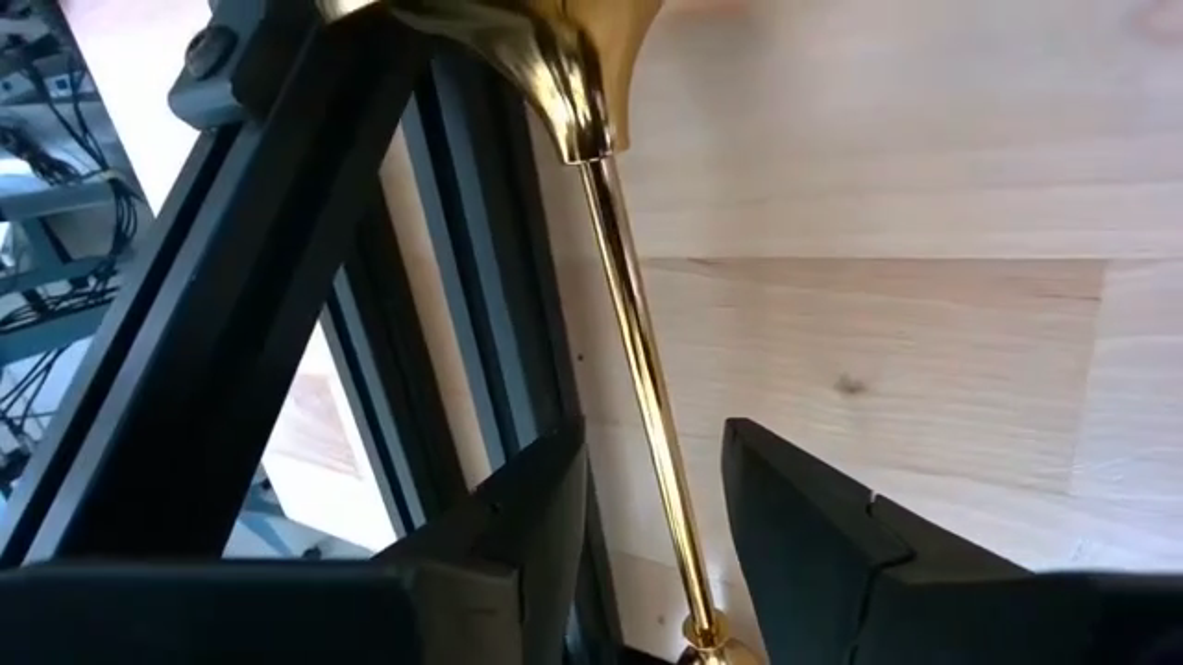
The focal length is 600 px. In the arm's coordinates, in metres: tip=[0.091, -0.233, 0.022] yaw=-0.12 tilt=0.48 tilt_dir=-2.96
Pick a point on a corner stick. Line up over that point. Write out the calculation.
Corner stick: pixel (636, 333)
Going straight down, the gripper lands at: (710, 356)
Gap right in the picture ≈ -0.004 m
Gap up in the picture ≈ 0.021 m
Picture right, in the arm's axes = (cos(yaw), sin(yaw)) = (cos(-0.12), sin(-0.12)) = (0.993, -0.120)
Picture up, in the arm's axes = (-sin(yaw), cos(yaw)) = (0.120, 0.993)
Move = gap right × picture right + gap up × picture up = -0.004 × (0.993, -0.120) + 0.021 × (0.120, 0.993) = (-0.001, 0.021) m
Target = tip + move = (0.091, -0.233) + (-0.001, 0.021) = (0.090, -0.212) m
Length of the move = √((-0.001)² + 0.021²) = 0.021 m
Lined up to begin with (within 0.02 m)? 0.021 ≥ 0.02, so no
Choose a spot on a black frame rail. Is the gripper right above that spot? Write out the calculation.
Black frame rail: pixel (278, 316)
Going straight down, the gripper lands at: (710, 356)
Gap right in the picture ≈ -0.048 m
Gap up in the picture ≈ 0.029 m
Picture right, in the arm's axes = (cos(yaw), sin(yaw)) = (cos(-0.12), sin(-0.12)) = (0.993, -0.120)
Picture up, in the arm's axes = (-sin(yaw), cos(yaw)) = (0.120, 0.993)
Move = gap right × picture right + gap up × picture up = -0.048 × (0.993, -0.120) + 0.029 × (0.120, 0.993) = (-0.044, 0.035) m
Target = tip + move = (0.091, -0.233) + (-0.044, 0.035) = (0.047, -0.198) m
Length of the move = √((-0.044)² + 0.035²) = 0.056 m
Lined up (within 0.02 m)? 0.056 ≥ 0.02, so no
